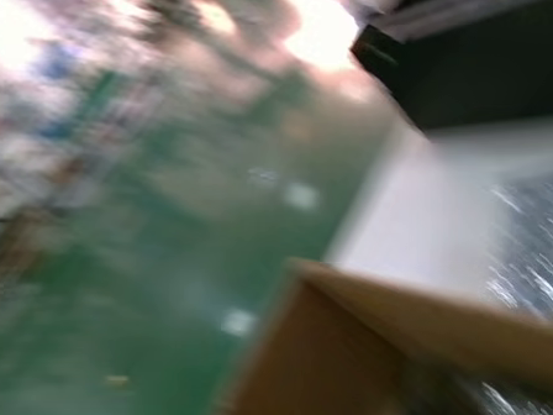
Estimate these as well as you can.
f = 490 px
Is the distance from the camera to the spot at (547, 197) greater than the distance to the spot at (507, 106)? True or false?
=> False.
Find the distance between the spot at (448, 173) and the camera. Give it in cm.
=> Around 51.8 cm.
Pick the nearer of the spot at (528, 111) and the spot at (354, 255).
=> The spot at (528, 111).
